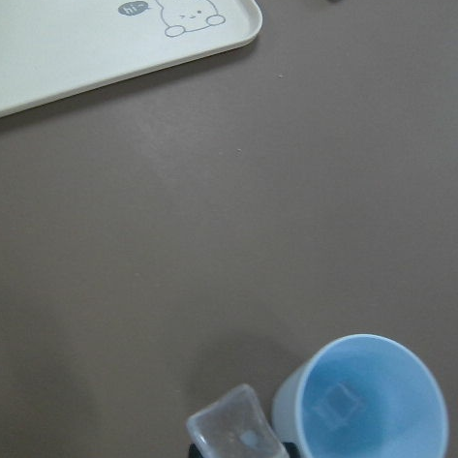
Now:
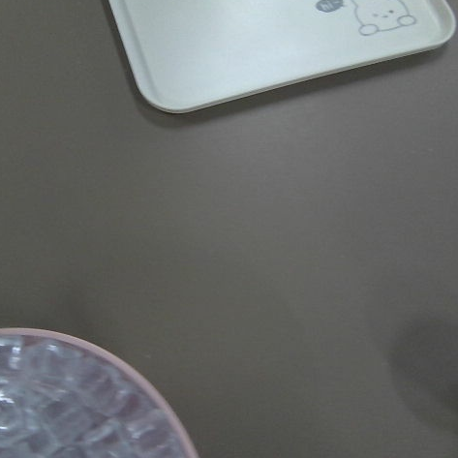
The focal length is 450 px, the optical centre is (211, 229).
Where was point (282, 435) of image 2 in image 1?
out of view
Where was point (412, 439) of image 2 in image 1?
out of view
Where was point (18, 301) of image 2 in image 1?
out of view
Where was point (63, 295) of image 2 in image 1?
out of view
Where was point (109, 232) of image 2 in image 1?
out of view
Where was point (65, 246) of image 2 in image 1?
out of view
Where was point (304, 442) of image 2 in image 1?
out of view
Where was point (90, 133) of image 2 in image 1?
out of view
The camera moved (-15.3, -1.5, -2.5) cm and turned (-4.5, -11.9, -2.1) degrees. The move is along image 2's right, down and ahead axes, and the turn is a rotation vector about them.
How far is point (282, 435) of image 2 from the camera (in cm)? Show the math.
In image 1: out of view, so can't triangulate
Depth by eye ≈ 30.9 cm
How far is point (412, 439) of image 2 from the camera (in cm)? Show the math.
In image 1: out of view, so can't triangulate
Depth by eye ≈ 30.4 cm
